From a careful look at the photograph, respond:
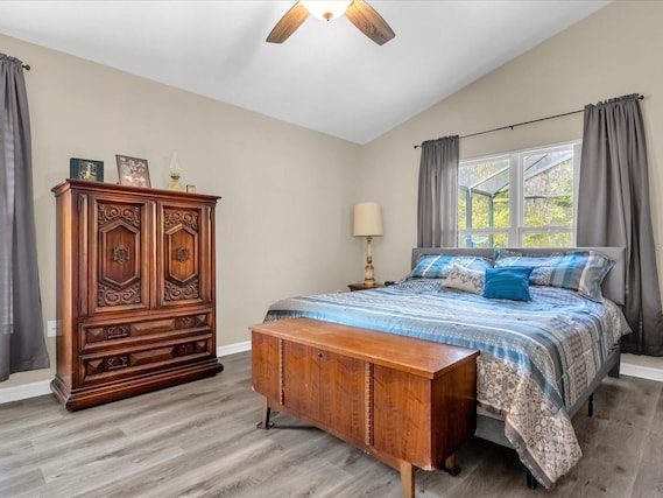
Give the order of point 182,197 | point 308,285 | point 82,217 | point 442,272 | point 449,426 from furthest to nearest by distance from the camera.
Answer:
point 308,285
point 442,272
point 182,197
point 82,217
point 449,426

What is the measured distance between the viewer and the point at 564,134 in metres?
3.63

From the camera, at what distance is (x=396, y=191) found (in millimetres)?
4903

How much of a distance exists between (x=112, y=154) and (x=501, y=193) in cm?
374

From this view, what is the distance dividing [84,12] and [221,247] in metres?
2.11

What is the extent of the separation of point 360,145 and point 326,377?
3989 millimetres

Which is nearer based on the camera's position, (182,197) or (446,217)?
(182,197)

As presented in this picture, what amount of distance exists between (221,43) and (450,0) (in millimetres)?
1833

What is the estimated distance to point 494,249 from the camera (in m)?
3.88

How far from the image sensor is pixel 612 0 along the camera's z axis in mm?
3367

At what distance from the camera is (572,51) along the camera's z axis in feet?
11.8

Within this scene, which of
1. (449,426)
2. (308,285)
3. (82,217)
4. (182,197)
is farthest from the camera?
(308,285)

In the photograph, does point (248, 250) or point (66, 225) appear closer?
point (66, 225)

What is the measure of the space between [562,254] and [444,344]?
2.09m

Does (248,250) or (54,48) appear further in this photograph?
(248,250)

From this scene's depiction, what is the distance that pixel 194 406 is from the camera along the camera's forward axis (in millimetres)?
2608

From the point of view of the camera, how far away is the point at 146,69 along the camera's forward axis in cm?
324

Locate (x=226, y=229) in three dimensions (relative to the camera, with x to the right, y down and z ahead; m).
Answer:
(-1.06, -0.20, 3.88)

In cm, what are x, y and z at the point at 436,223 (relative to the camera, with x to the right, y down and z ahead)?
(119, -29, 440)

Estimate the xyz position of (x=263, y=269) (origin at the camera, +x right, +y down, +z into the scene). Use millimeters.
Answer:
(-742, 229, 4227)

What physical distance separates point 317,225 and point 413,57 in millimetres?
2122

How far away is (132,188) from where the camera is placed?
276 centimetres

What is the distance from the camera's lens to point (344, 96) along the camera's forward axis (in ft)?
13.7
